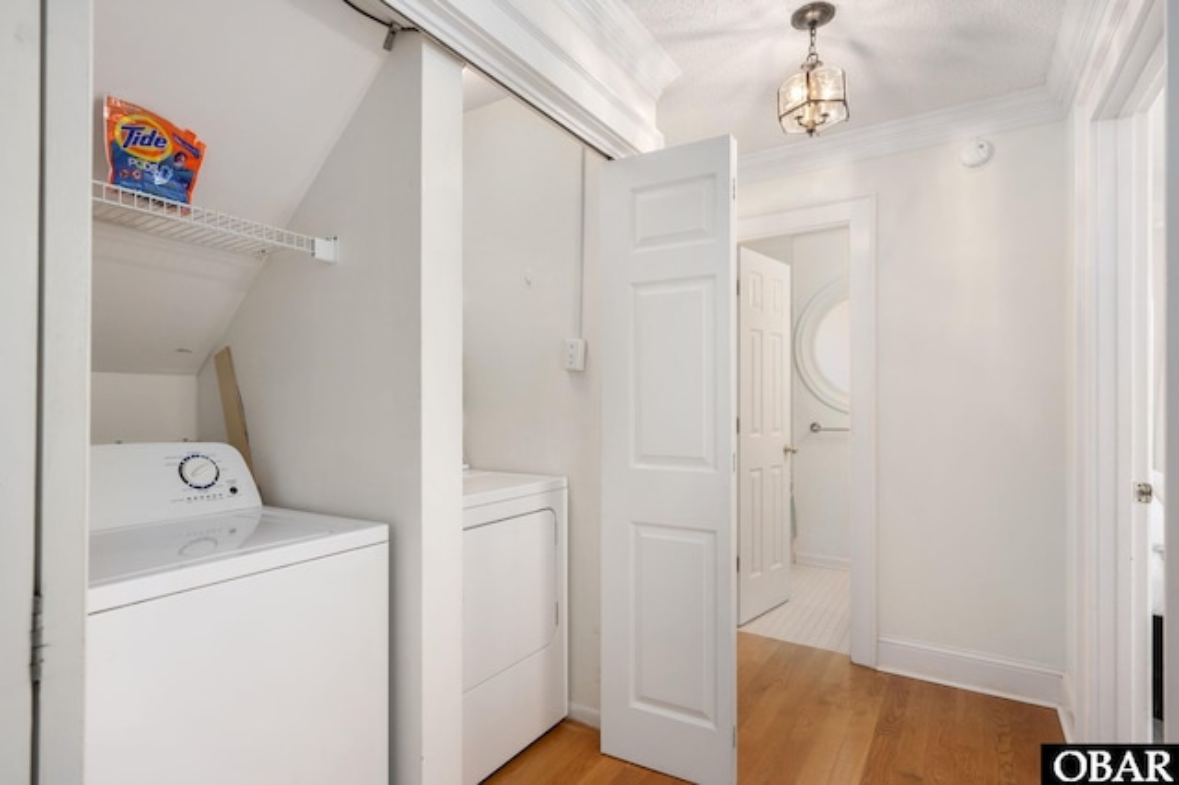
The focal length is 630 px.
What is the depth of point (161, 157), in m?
1.299
